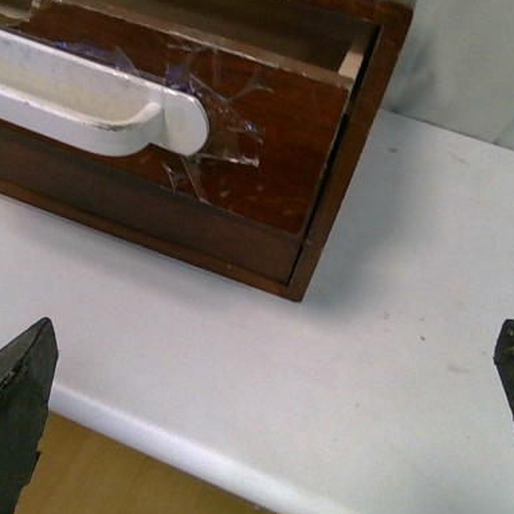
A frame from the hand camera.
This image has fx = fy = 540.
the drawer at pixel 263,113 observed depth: 220 mm.
